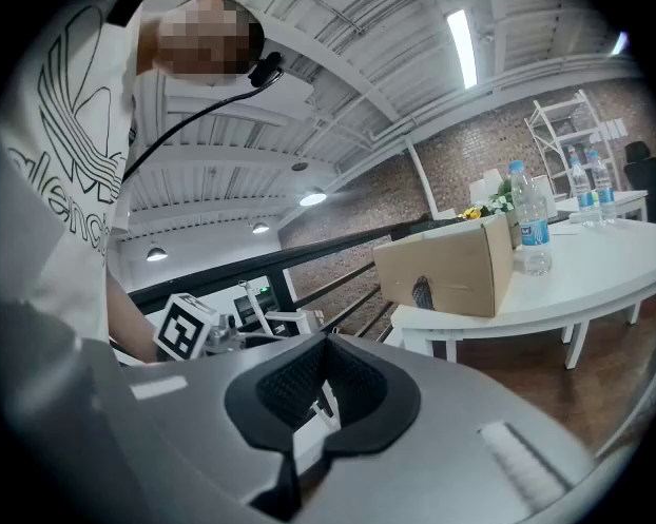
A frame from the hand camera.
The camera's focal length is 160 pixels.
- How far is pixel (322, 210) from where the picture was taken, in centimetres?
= 399.8
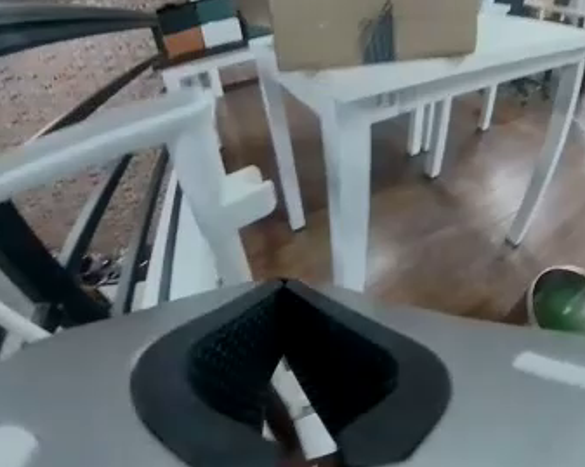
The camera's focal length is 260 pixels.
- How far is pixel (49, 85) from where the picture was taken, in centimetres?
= 182.2
